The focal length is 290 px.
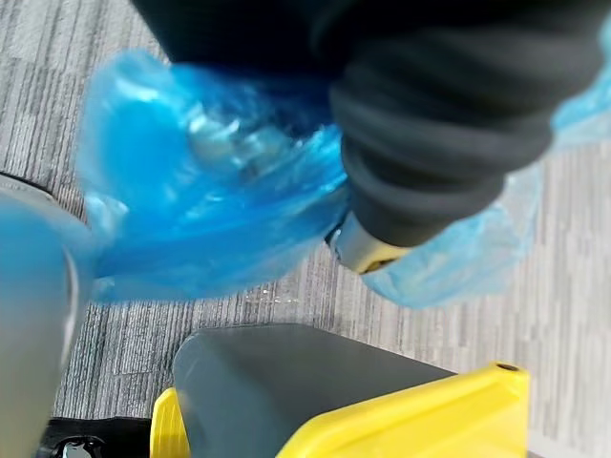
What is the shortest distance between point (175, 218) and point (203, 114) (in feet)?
0.152

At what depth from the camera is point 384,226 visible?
70 mm

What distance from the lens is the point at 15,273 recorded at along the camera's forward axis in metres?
0.119

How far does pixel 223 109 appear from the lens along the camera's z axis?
0.343 ft

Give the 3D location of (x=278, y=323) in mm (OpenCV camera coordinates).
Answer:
(-70, 174, 576)

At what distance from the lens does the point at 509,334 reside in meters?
0.986

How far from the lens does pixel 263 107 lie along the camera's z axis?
100 millimetres

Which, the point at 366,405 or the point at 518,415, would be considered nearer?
the point at 366,405

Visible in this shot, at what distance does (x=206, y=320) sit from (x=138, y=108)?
1.535 ft

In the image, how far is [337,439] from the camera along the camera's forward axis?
162mm

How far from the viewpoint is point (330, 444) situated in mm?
159

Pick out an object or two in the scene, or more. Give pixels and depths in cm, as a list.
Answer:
- bag (209, 192): 12.1 cm

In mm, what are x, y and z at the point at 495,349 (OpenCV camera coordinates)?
(597, 370, 942)

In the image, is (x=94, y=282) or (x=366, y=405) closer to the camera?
(x=94, y=282)

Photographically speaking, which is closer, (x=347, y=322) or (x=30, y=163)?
(x=30, y=163)

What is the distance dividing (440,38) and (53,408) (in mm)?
590

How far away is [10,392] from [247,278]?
12.2 cm

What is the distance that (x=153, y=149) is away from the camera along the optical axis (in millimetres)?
124
